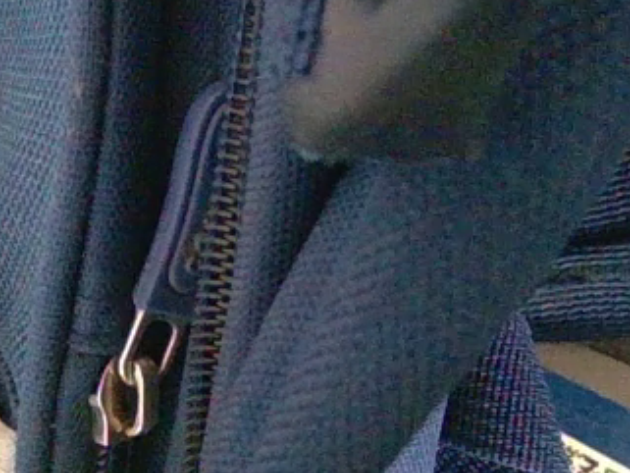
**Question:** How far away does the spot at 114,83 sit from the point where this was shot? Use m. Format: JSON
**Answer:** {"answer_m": 0.098}

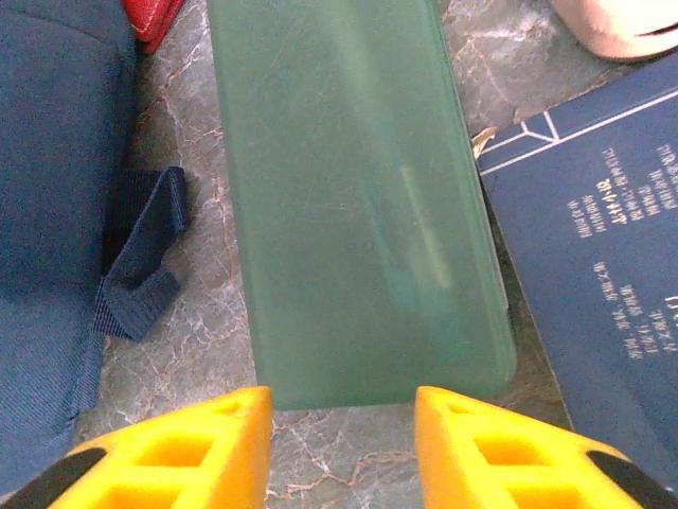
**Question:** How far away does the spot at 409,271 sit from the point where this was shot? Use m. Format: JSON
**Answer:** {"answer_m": 0.101}

